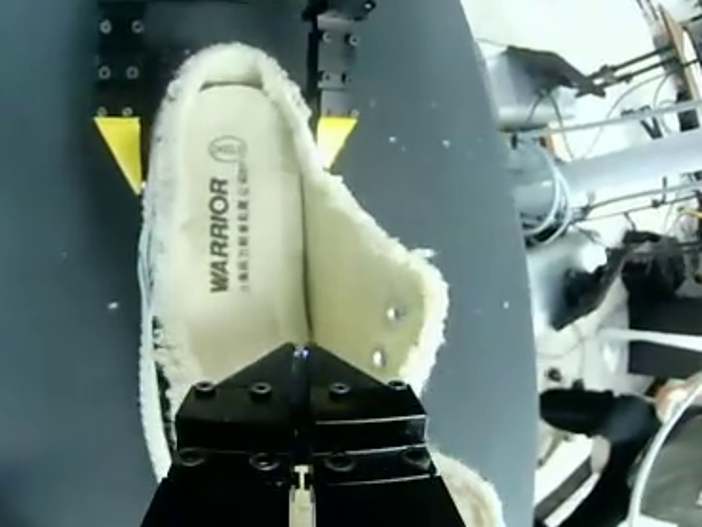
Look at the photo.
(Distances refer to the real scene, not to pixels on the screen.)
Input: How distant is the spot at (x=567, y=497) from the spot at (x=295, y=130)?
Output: 202.8 centimeters.
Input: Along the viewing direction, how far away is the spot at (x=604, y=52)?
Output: 195.6 centimeters.
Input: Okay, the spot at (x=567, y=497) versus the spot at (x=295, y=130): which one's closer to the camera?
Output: The spot at (x=295, y=130).
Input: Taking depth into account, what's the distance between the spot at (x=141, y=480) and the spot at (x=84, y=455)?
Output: 3.4 centimeters.
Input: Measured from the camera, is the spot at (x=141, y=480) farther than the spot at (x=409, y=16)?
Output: No.
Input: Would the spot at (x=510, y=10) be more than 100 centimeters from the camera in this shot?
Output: Yes.
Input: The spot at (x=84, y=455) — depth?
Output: 16.1 centimeters.
